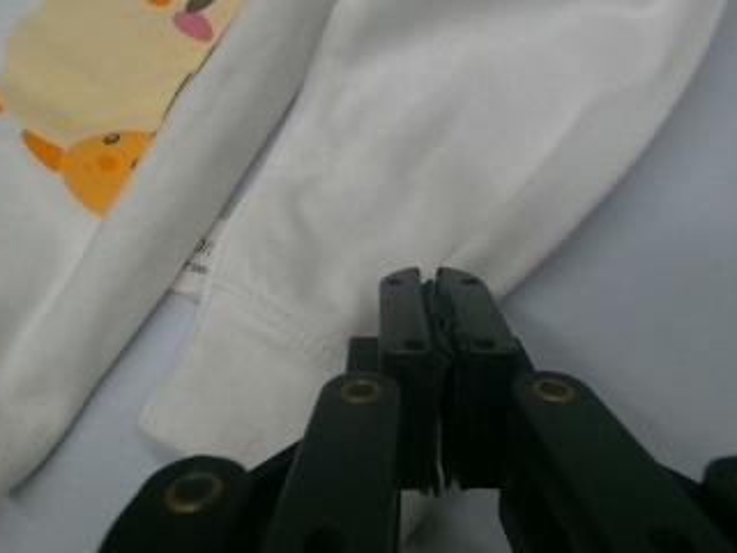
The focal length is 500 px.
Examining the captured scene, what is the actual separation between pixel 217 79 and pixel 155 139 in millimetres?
21

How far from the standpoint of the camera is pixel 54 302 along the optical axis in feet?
0.391

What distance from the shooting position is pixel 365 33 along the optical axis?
119 mm

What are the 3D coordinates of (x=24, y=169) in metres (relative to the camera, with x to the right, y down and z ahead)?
(-0.092, -0.029, 0.137)

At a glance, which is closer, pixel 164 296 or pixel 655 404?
pixel 655 404

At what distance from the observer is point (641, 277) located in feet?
0.353

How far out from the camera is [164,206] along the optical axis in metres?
0.120

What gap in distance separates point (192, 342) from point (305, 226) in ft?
0.100

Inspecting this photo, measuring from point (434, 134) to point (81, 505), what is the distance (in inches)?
4.31

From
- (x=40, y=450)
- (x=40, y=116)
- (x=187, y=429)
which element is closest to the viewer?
(x=187, y=429)

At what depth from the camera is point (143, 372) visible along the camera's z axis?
0.115 meters

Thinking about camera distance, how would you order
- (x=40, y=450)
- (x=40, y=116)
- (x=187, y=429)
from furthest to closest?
(x=40, y=116), (x=40, y=450), (x=187, y=429)

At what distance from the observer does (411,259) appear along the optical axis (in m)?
0.098

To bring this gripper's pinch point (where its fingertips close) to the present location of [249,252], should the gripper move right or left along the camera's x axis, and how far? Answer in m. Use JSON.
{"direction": "left", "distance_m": 0.035}

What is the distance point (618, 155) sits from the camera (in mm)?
99

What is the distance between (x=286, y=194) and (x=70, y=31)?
0.109m

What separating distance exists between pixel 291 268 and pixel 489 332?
40 mm

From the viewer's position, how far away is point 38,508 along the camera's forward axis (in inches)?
4.28

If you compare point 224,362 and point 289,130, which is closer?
point 224,362

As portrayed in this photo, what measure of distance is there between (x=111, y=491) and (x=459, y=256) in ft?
0.290

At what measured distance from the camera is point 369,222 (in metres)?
0.100

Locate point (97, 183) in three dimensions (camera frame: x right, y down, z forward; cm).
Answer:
(-7.0, -2.4, 13.2)

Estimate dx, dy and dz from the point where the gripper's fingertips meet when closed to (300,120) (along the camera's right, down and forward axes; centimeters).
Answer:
(-2.8, -4.2, 0.4)

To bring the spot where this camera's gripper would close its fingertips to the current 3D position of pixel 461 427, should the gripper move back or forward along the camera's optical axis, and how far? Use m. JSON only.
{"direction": "back", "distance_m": 0.040}

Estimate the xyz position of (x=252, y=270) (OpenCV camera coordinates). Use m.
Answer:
(-0.021, -0.001, 0.094)

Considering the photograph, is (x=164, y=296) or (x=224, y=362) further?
(x=164, y=296)

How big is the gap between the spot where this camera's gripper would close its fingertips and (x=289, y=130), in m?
0.051
